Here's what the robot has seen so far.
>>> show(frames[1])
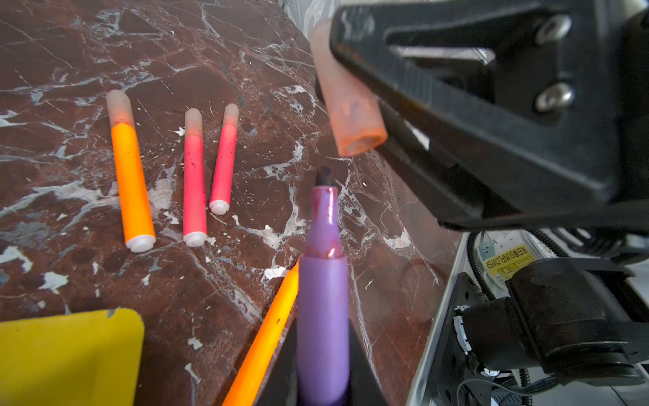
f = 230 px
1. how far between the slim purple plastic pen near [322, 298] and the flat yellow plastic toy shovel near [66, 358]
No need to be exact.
130 mm
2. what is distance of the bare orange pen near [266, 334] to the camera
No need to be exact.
159 mm
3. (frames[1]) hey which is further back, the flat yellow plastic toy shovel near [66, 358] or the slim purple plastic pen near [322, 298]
The flat yellow plastic toy shovel
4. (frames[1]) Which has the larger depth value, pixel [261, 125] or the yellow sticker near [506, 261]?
The yellow sticker near [506, 261]
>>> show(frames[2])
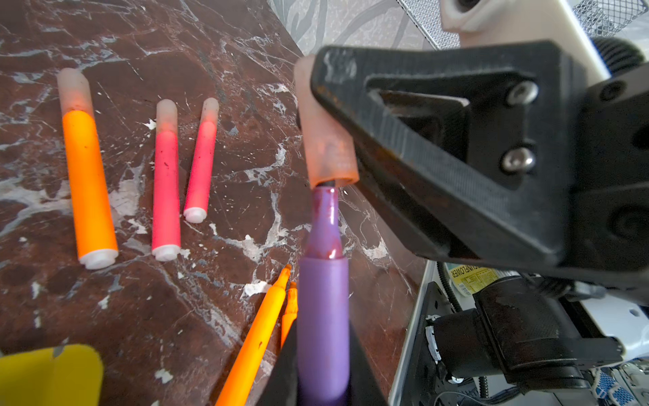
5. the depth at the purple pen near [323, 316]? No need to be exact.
60 mm
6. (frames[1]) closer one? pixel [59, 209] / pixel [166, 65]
Pixel [59, 209]
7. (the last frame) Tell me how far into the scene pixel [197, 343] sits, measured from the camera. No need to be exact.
142 mm
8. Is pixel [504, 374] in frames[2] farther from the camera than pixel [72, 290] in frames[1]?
Yes
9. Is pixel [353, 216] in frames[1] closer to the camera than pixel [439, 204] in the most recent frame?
No
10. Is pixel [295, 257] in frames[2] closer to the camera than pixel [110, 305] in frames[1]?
No
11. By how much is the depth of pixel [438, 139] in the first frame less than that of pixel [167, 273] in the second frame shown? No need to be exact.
83 mm
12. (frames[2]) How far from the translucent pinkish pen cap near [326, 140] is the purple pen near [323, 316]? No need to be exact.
45 mm
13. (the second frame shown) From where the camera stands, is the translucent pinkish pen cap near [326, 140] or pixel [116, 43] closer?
The translucent pinkish pen cap near [326, 140]
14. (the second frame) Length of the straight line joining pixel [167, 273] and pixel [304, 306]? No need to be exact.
132 mm
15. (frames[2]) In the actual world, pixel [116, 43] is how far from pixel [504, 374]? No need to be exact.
468 mm
